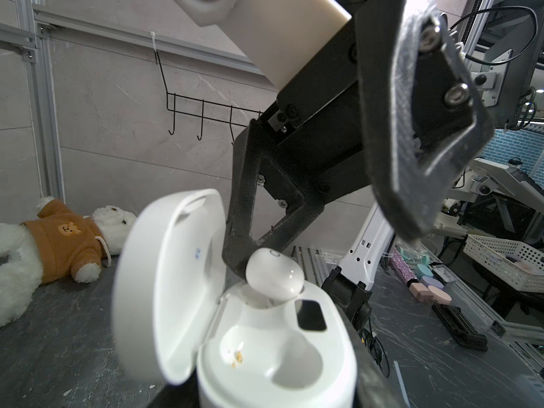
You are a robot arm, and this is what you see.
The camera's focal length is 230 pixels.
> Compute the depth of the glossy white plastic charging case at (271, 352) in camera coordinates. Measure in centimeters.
approx. 6.5 centimetres
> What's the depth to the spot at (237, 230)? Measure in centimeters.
approx. 9.5 centimetres
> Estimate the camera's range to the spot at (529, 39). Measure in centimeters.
approx. 42.3 centimetres
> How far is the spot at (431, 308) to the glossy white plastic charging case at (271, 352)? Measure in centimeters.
approx. 75.0 centimetres
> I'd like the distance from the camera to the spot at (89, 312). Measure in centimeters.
approx. 43.7 centimetres
